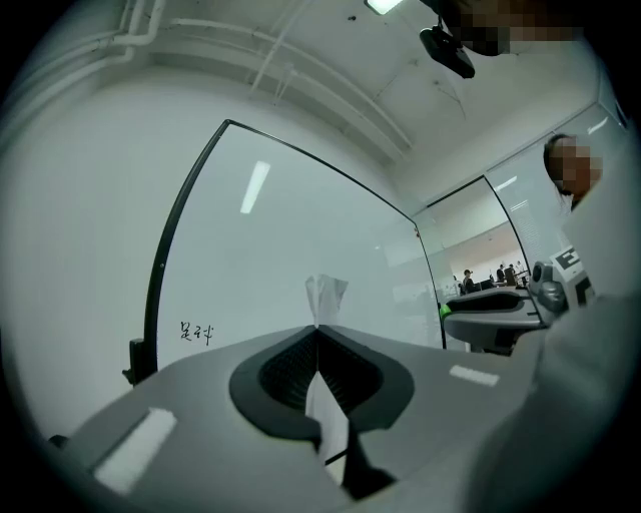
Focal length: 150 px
How far from the camera would you say the spot at pixel (x=395, y=313) is?
A: 18.0 inches
B: 9.7 inches
=> A: 18.0 inches
Find the distance between the spot at pixel (x=395, y=313) and the spot at pixel (x=208, y=333).
A: 35.7 inches
B: 63.8 inches
C: 20.0 inches
=> C: 20.0 inches
What's nearer the camera in this picture, the spot at pixel (x=363, y=139) or the spot at pixel (x=336, y=248)?
A: the spot at pixel (x=336, y=248)
B: the spot at pixel (x=363, y=139)
=> A: the spot at pixel (x=336, y=248)
